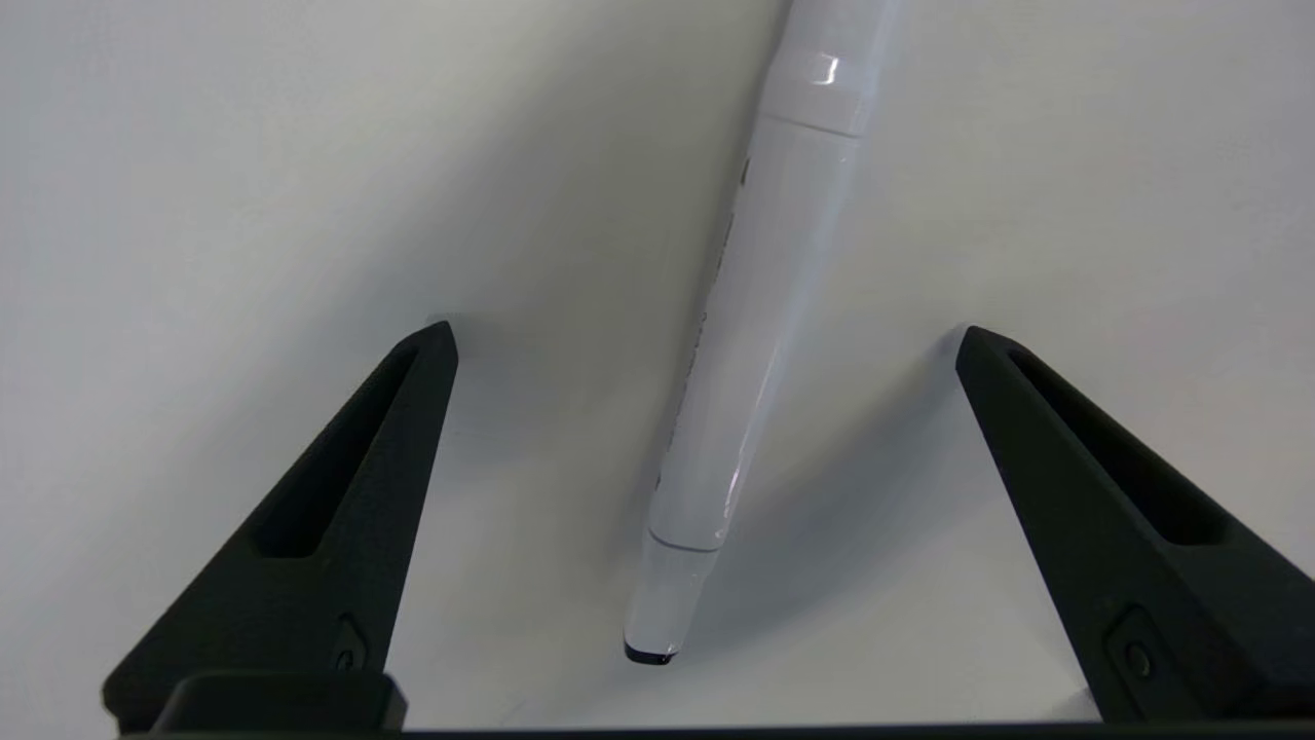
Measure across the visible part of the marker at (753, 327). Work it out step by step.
Physical size ≈ 1.7 cm
Edge pixels: (702, 313), (795, 339)
Size in the image = √((795 - 702)² + (339 - 313)²) = 97 px
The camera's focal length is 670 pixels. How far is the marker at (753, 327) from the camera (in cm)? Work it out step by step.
Depth = focal length × physical size / size in the image = 670 × 1.7 / 97 = 11.7 cm
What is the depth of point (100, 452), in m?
0.14
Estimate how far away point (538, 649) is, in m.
0.17
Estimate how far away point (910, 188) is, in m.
0.12
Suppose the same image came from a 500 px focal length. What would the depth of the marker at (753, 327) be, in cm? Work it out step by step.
Depth = focal length × physical size / size in the image = 500 × 1.7 / 97 = 8.8 cm
